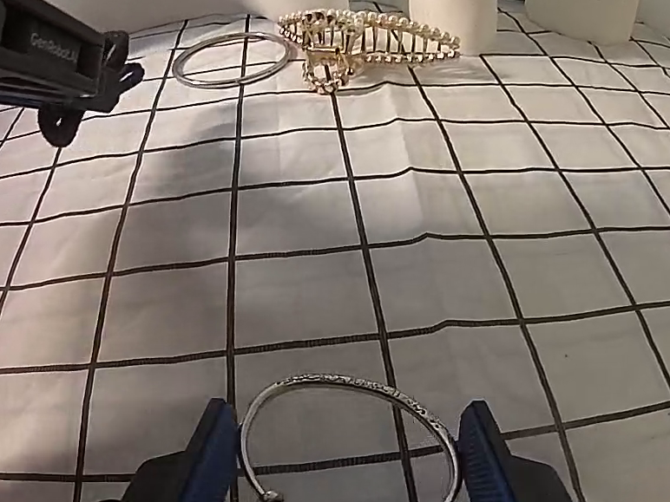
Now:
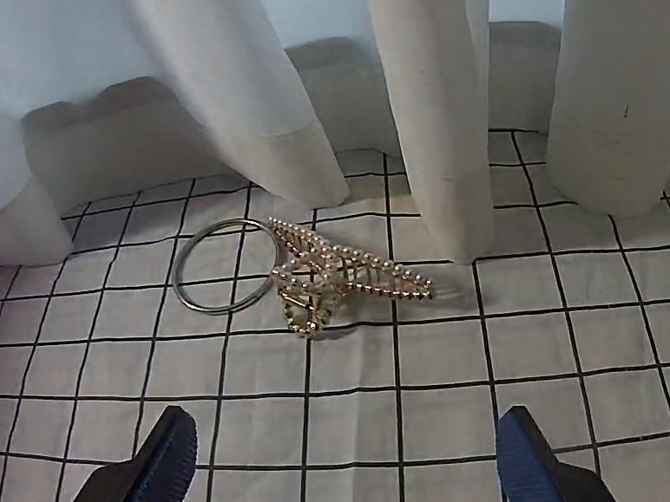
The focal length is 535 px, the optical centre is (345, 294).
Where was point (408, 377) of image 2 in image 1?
[445, 115]
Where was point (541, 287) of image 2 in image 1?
[548, 73]
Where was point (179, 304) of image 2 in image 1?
[181, 86]
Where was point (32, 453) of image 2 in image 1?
out of view
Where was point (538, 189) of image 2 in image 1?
[522, 23]
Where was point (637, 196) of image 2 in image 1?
[613, 24]
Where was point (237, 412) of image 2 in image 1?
[261, 146]
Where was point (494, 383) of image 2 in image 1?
[530, 122]
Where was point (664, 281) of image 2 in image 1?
[651, 82]
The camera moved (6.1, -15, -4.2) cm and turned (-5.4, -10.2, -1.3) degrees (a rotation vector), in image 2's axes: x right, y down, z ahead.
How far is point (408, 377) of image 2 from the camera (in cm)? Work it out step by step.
Same point in image 1: (445, 115)
Lens distortion: too large to triangulate
Depth by eye ≈ 26.6 cm
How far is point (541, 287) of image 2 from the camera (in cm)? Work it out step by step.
Same point in image 1: (548, 73)
Lens distortion: too large to triangulate
Depth by eye ≈ 28.4 cm
